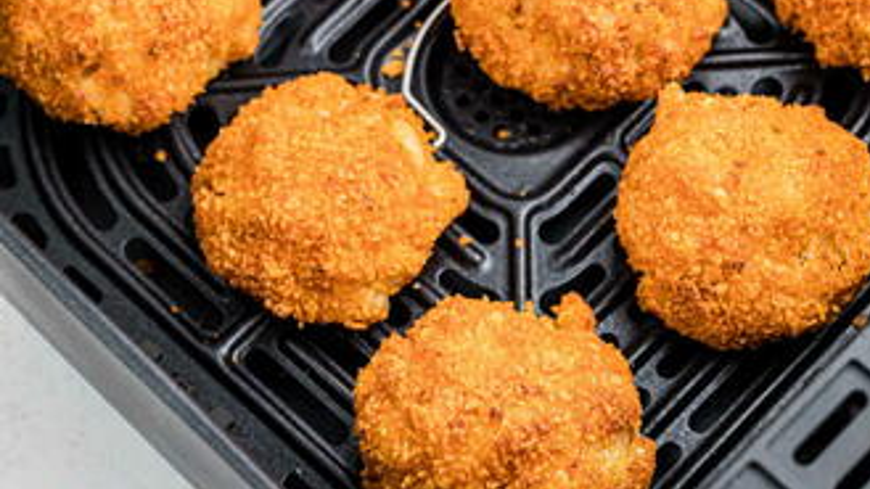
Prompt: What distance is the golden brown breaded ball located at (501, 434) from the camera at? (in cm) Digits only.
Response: 62.9

